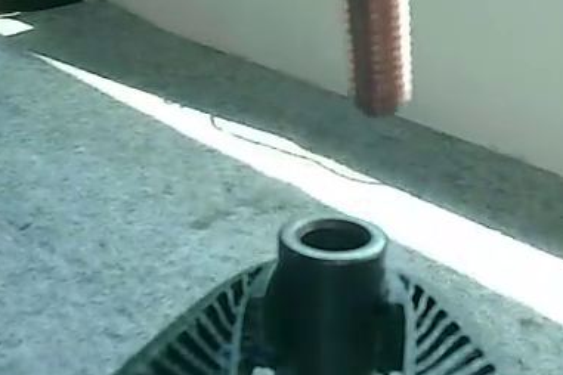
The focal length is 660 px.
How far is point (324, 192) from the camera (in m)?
0.443
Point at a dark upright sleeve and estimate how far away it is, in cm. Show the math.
Pixel: (324, 324)
Opposite edges: (263, 313), (384, 336)
Size in the image = sqrt((384 - 263)^2 + (336 - 313)^2) = 123 px
Physical size: about 2.1 cm
Distance from the camera = focal length * physical size / size in the image = 660 * 2.1 / 123 = 11.3 cm
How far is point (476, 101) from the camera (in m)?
0.528
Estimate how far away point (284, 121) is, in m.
0.533
